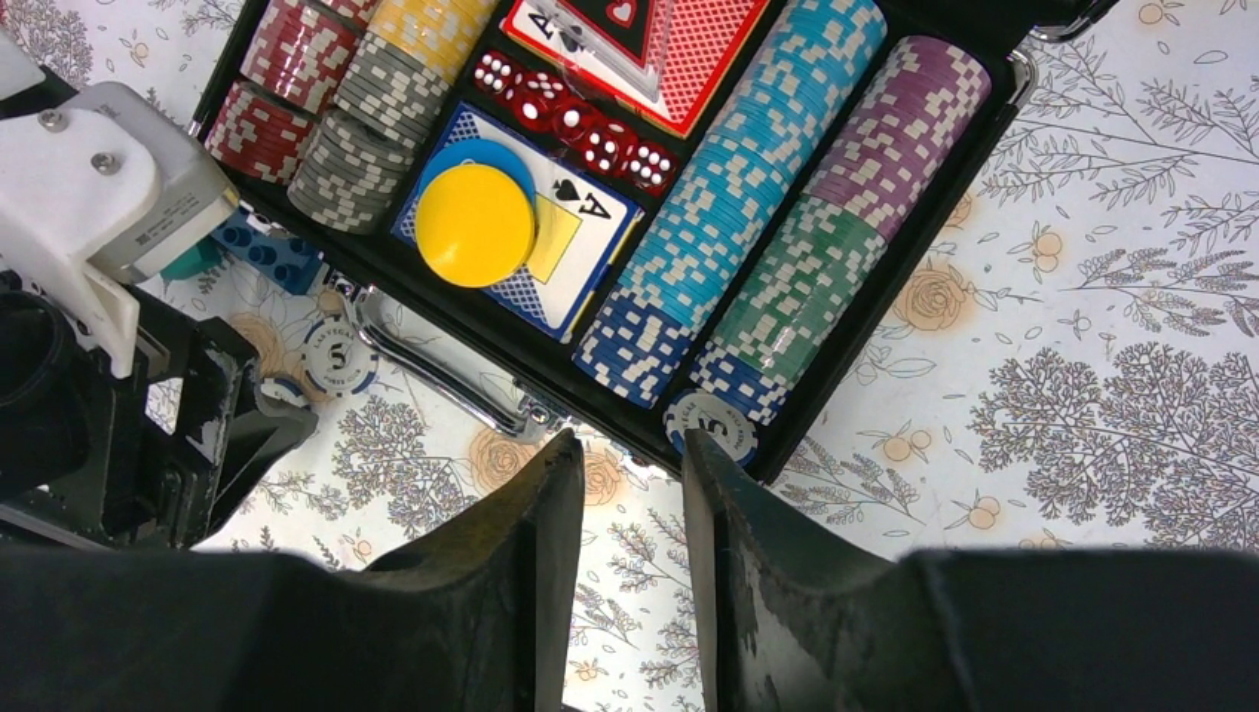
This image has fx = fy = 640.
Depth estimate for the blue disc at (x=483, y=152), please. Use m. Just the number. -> 0.265
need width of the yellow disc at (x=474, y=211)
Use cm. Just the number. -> 4.9
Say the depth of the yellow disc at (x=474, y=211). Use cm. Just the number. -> 26.1
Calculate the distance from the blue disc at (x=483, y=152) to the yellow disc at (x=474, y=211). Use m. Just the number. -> 0.026
